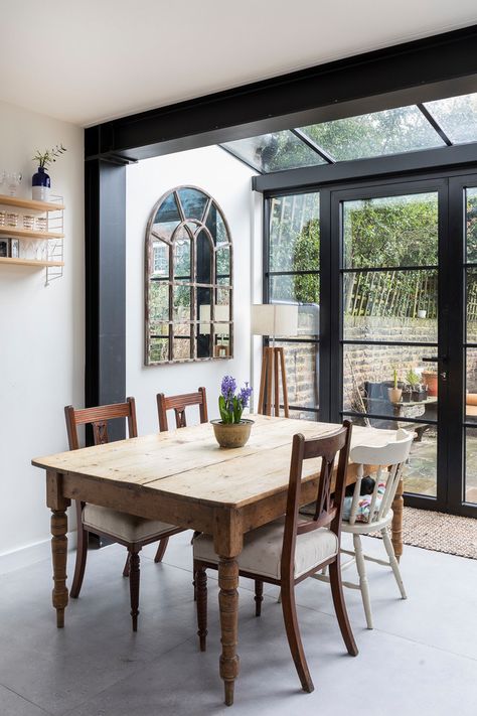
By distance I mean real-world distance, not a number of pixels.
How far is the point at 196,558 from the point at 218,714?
0.56 metres

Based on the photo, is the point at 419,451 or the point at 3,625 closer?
the point at 3,625

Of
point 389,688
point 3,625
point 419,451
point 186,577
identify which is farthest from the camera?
point 419,451

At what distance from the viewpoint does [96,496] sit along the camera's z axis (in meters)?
2.55

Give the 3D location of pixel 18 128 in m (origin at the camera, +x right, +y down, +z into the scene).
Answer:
(-1.21, -1.26, 3.41)

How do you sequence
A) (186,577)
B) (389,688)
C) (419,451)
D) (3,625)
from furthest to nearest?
(419,451) → (186,577) → (3,625) → (389,688)

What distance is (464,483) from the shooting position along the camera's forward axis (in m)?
4.32

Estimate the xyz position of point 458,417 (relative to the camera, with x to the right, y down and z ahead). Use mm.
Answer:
(1522, 411, 4301)

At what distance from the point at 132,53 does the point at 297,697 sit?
8.84 feet

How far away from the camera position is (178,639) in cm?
265

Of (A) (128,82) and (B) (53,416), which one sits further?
(B) (53,416)

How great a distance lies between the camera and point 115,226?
3.79 m

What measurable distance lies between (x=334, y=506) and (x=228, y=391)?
72 centimetres

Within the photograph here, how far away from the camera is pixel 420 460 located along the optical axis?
14.8ft

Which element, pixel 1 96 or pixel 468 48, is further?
pixel 1 96

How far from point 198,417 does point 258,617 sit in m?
1.96

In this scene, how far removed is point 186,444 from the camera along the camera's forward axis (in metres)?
3.04

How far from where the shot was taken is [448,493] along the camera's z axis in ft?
14.3

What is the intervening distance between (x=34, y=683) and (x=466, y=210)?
3.74m

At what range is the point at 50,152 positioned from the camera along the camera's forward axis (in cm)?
357

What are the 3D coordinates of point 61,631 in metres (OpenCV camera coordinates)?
(-0.78, 1.20, 2.73)

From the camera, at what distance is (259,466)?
2.60 meters

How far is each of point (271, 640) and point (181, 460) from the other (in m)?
0.85
